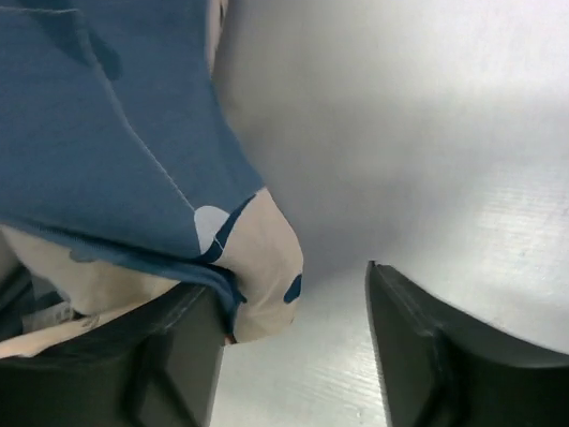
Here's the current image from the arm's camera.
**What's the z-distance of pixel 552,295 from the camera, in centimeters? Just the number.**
24

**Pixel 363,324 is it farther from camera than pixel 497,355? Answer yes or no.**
yes

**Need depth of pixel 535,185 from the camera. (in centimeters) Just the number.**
24

